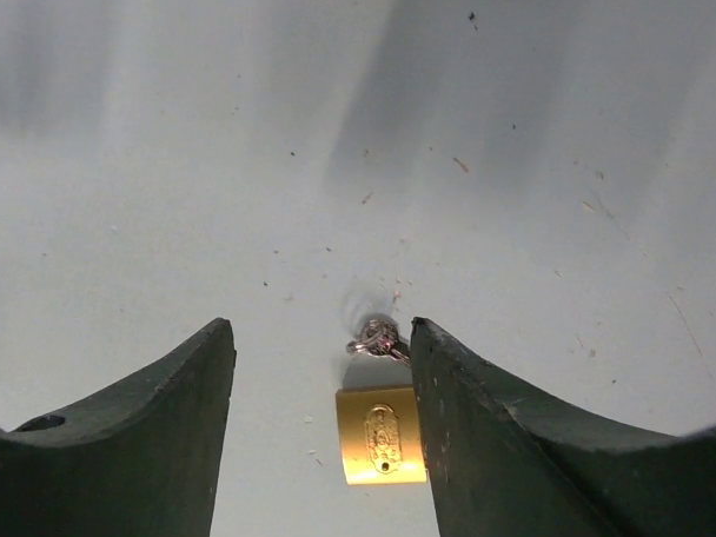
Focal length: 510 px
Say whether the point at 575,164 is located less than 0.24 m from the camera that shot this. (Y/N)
Y
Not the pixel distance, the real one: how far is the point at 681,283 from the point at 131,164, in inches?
8.6 in
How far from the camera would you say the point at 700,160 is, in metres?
0.184 m
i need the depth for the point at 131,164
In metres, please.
0.210 m
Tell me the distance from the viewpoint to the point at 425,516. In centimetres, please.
20.0 cm
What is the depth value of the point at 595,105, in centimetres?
18.8 cm
